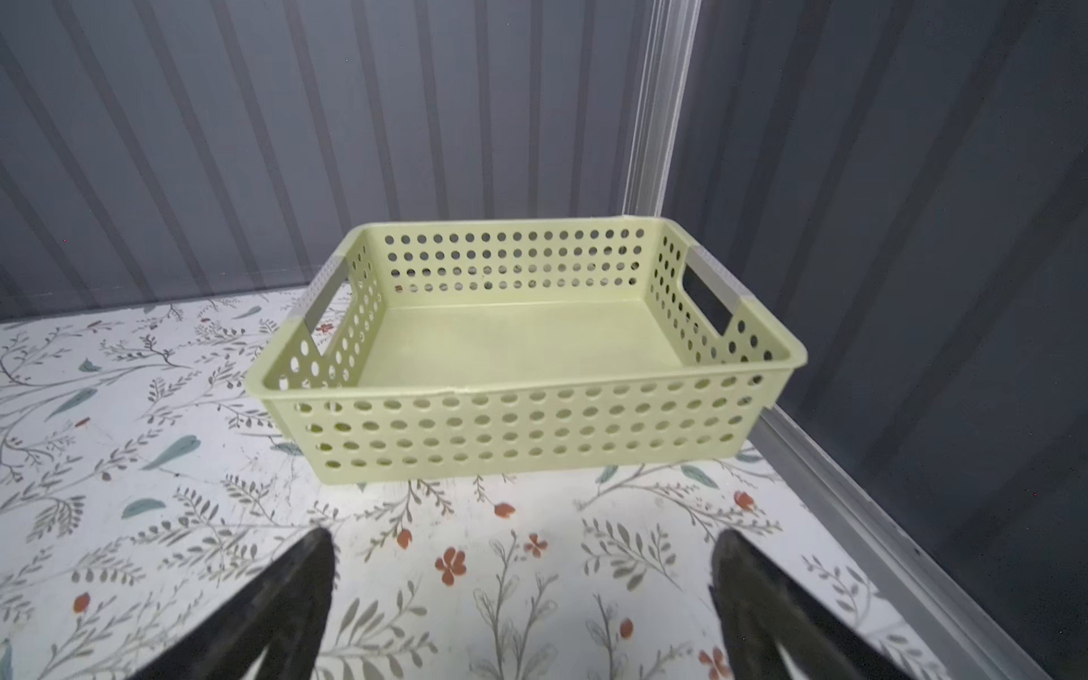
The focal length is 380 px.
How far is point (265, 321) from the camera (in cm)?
37.6
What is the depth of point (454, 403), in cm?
19.8
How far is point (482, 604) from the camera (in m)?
0.188
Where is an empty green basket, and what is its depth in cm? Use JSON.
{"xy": [530, 429], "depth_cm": 21.4}
